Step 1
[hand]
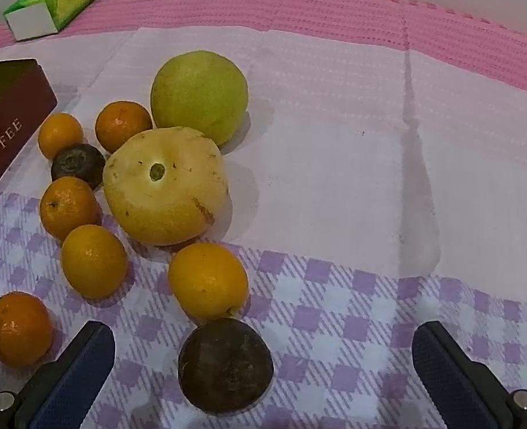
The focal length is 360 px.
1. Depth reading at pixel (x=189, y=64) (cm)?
20.1
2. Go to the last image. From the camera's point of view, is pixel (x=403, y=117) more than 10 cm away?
Yes
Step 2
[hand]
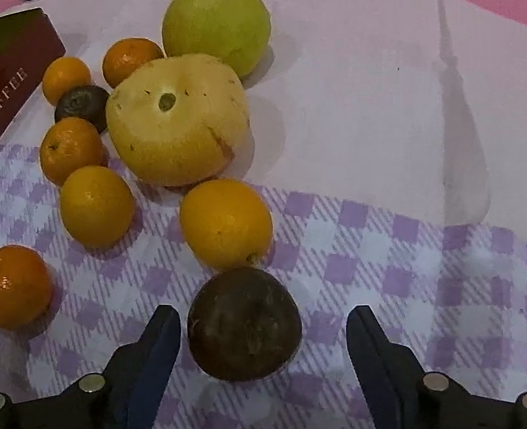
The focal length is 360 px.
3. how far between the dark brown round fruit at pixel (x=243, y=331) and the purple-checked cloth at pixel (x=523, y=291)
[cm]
12.3
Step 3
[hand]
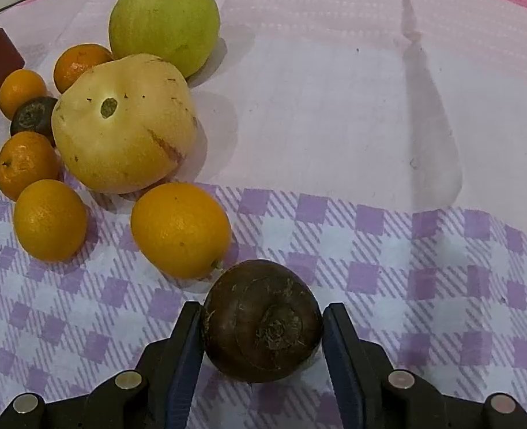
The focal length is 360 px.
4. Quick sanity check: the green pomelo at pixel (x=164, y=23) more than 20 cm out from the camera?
No
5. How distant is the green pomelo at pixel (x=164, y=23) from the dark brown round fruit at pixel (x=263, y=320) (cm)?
14.7
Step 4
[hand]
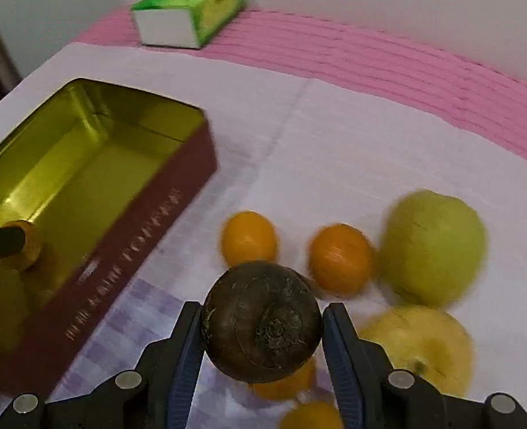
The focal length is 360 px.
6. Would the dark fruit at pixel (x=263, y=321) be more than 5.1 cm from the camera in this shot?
Yes
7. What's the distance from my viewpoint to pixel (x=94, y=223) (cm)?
25.3
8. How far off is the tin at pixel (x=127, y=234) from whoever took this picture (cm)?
20.4
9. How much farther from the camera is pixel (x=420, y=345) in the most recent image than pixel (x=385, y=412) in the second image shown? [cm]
7.0
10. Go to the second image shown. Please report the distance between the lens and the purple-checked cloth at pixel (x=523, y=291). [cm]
12.5
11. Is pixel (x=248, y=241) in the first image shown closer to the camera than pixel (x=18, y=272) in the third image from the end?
No
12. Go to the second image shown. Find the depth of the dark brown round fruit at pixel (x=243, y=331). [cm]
11.6
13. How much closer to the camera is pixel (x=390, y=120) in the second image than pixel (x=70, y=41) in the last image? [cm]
49.4
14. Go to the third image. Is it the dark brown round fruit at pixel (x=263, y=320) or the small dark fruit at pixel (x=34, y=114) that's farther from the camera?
small dark fruit
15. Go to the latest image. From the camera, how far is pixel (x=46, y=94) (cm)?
37.6
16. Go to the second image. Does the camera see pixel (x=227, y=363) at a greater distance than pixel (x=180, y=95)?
No
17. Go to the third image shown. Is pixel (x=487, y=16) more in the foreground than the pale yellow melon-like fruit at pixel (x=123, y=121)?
No
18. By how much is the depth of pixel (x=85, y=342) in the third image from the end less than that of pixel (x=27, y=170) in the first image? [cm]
9.8
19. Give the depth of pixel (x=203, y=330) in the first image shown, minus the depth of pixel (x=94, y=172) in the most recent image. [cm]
-14.0
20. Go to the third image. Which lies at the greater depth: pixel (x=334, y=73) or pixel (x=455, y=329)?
pixel (x=334, y=73)
